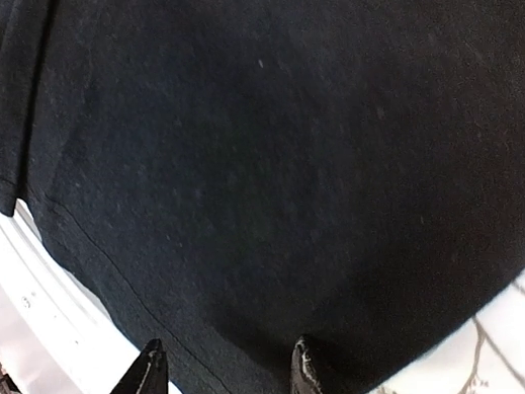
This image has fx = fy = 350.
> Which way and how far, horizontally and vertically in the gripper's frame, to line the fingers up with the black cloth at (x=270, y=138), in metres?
0.010 metres to the right, 0.061 metres up.
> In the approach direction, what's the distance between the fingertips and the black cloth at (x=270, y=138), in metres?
Roughly 0.015 metres.
